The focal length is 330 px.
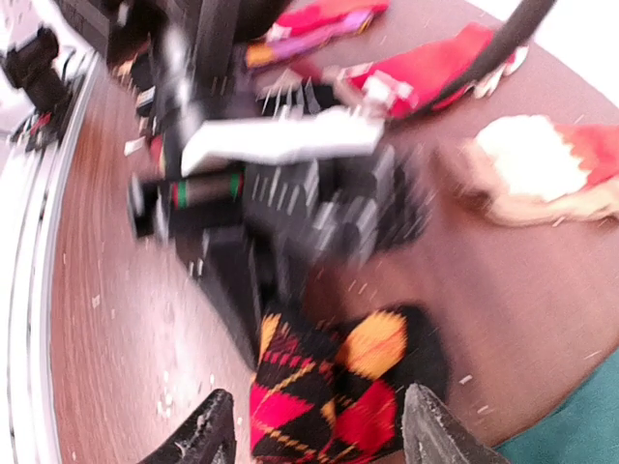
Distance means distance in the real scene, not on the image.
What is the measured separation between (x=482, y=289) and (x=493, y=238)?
0.140ft

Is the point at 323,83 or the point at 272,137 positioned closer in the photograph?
the point at 272,137

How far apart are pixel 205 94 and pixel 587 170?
29.7 cm

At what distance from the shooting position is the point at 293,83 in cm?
27.8

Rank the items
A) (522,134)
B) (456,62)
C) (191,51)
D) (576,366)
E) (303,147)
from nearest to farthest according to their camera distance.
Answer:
(303,147) → (191,51) → (576,366) → (522,134) → (456,62)

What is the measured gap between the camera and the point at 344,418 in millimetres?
140

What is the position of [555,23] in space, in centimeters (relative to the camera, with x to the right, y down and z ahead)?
(39.5, -33.7, 36.1)

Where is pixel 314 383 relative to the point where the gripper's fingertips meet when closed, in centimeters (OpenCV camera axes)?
(-0.1, 1.1, 3.8)

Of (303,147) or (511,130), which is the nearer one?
(303,147)

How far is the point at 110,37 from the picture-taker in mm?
124

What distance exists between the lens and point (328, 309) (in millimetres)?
194

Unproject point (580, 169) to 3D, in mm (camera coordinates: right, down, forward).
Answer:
(227, -51, 213)

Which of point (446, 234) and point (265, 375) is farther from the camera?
point (446, 234)

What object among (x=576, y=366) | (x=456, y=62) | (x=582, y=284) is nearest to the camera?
(x=576, y=366)

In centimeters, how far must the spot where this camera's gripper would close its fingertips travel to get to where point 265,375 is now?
4.9

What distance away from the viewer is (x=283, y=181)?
3.31 inches

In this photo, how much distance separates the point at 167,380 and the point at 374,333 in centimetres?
12.8

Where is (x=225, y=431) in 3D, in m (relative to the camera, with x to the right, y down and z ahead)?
(-0.027, 0.061, 0.084)

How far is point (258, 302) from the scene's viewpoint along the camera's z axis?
14.4 cm

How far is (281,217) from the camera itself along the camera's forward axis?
0.087 m

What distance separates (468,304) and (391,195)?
6.00 inches

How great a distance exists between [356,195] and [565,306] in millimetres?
206

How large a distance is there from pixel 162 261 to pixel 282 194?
0.566ft

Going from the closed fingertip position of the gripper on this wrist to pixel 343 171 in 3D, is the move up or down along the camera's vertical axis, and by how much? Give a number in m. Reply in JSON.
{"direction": "up", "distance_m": 0.067}

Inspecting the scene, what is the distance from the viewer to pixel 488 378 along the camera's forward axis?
0.161 meters

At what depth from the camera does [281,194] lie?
0.086 meters

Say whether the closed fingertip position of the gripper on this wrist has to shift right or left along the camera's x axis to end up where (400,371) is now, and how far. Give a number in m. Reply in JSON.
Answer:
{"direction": "right", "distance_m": 0.043}
